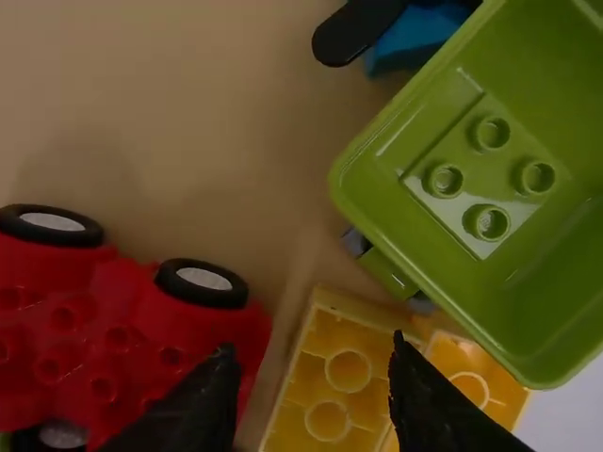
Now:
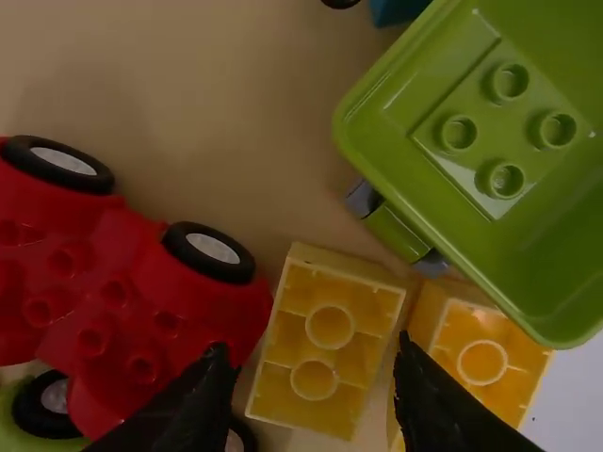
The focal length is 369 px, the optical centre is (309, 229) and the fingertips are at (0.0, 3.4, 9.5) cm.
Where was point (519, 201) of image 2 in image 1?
[504, 243]
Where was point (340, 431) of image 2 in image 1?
out of view
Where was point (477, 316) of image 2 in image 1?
[460, 349]
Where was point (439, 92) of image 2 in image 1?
[428, 141]
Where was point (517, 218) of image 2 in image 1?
[502, 259]
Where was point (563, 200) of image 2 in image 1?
[545, 242]
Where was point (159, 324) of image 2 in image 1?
[163, 362]
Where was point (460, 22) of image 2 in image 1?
[446, 79]
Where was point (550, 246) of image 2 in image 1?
[533, 286]
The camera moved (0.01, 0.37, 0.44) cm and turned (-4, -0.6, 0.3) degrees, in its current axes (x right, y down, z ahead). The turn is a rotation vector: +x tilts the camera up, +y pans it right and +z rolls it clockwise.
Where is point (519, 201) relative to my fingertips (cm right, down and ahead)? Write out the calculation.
Match in image 1: (504, 243)
Lens distortion: small
Corrected for the turn = (504, 243) rotated by (4, 0.6, -0.3) degrees = (509, 216)
Shift in y = 216 − 201 = 15 px
Pixels from centre = 216 − 229 = -13 px
Depth = (focal length × move down − pixels from centre × move ahead) / shift = (369 × 0.37 − (-13) × 0.44) / 15 = (136.53 − (-5.72)) / 15 = 142.25 / 15 = 9.5 cm
Right of the camera = (x − centre x) × depth / focal length = (519 − 309) × 9.5 / 369 = 5.4 cm
Down from the camera = (y − centre y) × depth / focal length = (201 − 229) × 9.5 / 369 = -0.7 cm
Offset = (right, down, depth) − fingertips = (5.4, -0.7, 9.5) − (0.0, 3.4, 9.5) = (5.4, -4.1, 0.0) cm
Between the fingers? no
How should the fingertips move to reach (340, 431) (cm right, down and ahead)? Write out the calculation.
Match in image 1: out of view, so can't triangulate
Depth by eye ≈ 10.1 cm
Right of the camera = (x − centre x) × depth / focal length = (340 − 309) × 10.1 / 369 = 0.8 cm
Down from the camera = (y − centre y) × depth / focal length = (431 − 229) × 10.1 / 369 = 5.5 cm
Offset = (right, down, depth) − fingertips = (0.8, 5.5, 10.1) − (0.0, 3.4, 9.5) = (0.8, 2.1, 0.6) cm
Between the fingers? no
